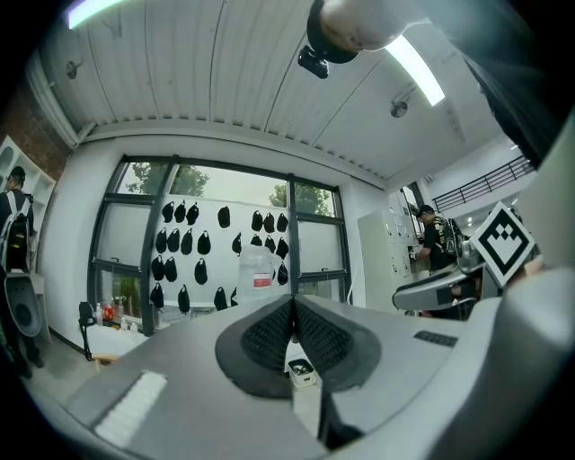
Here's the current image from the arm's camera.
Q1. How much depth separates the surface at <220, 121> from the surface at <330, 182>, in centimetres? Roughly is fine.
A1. Around 92cm.

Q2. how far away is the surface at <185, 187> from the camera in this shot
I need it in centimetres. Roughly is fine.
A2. Around 144cm.

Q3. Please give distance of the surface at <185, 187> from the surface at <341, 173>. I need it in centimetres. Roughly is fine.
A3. Around 233cm.

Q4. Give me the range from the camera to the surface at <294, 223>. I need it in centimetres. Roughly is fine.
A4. Around 179cm.

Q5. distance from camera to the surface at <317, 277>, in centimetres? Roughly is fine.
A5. Around 173cm.

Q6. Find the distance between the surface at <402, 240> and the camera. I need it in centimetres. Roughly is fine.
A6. Around 159cm.

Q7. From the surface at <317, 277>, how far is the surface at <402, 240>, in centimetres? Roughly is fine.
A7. Around 131cm.

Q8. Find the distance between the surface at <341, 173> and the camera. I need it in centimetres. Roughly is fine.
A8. Around 210cm.

